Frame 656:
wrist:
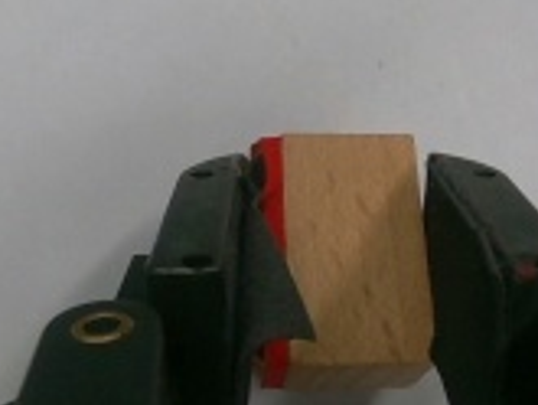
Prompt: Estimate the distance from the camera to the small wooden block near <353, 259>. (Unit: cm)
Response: 9.6 cm.

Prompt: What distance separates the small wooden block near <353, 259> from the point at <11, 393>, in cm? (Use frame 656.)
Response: That's roughly 5.7 cm.

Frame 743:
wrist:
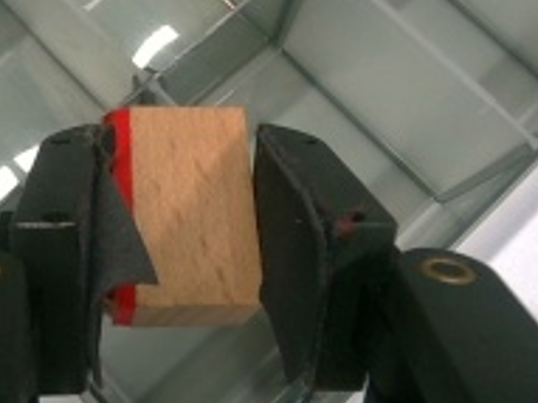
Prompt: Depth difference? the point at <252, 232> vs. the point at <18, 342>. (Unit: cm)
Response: About 3.9 cm further away.

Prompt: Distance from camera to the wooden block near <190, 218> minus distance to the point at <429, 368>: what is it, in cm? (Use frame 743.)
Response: The wooden block near <190, 218> is 2.7 cm farther back.

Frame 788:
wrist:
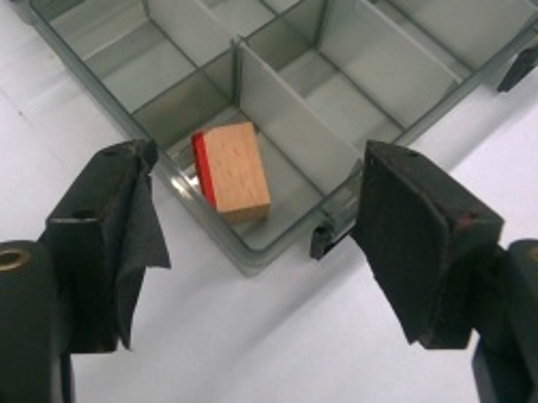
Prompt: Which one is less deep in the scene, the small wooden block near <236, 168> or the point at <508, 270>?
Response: The point at <508, 270> is closest.

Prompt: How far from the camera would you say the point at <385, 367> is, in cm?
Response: Depth: 17.2 cm.

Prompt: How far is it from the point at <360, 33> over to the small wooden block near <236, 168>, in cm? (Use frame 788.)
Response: approx 7.5 cm

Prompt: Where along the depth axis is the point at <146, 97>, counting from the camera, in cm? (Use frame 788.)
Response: Somewhere near 20.3 cm.

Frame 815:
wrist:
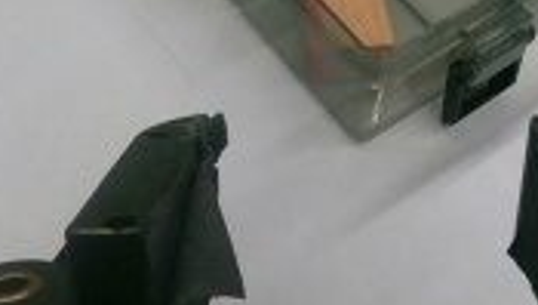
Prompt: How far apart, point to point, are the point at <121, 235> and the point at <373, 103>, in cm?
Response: Around 10.7 cm, point to point.

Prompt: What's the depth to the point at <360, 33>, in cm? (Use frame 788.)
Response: The point at <360, 33> sits about 19.1 cm away.

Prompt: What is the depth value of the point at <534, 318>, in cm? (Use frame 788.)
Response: About 6.7 cm.

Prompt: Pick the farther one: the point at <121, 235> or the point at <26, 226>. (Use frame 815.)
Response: Looks like the point at <26, 226>.

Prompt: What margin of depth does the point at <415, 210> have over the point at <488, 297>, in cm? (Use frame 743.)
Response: Roughly 9.6 cm.

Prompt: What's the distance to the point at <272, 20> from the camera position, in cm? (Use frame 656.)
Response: The camera is 13.8 cm from the point at <272, 20>.

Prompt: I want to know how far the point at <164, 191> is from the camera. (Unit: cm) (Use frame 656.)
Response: 12.3 cm, roughly.

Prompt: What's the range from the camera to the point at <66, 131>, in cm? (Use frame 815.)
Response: The camera is 19.7 cm from the point at <66, 131>.

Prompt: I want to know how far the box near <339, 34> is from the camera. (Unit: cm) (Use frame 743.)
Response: Somewhere near 15.3 cm.

